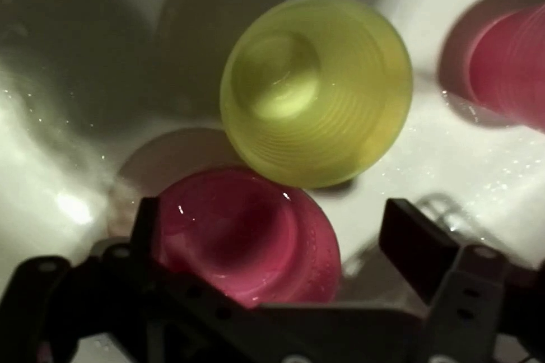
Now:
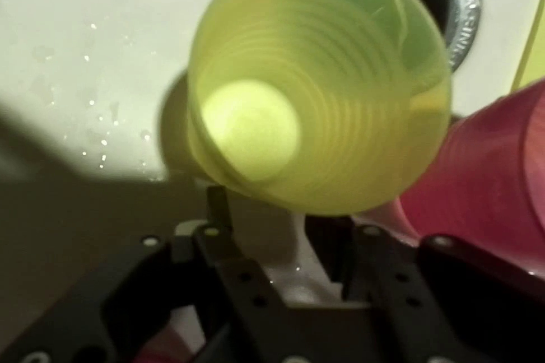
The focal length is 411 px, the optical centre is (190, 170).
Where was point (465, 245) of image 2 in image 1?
on the gripper
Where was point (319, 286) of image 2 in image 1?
hidden
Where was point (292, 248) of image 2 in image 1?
hidden
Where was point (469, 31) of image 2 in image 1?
out of view
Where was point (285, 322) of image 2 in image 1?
on the gripper
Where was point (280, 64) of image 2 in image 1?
out of view
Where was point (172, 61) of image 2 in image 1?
out of view
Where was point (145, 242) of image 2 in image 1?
on the gripper
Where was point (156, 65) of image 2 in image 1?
out of view
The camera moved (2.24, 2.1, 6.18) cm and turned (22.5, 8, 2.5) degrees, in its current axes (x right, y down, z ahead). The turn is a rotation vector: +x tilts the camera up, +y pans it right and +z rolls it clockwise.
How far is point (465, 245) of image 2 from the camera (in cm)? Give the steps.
Same point in image 1: it moves with the camera, so can't triangulate
Depth ~ 11.7 cm
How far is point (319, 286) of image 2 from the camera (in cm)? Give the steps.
Same point in image 1: hidden, so can't triangulate
Depth ~ 19.4 cm
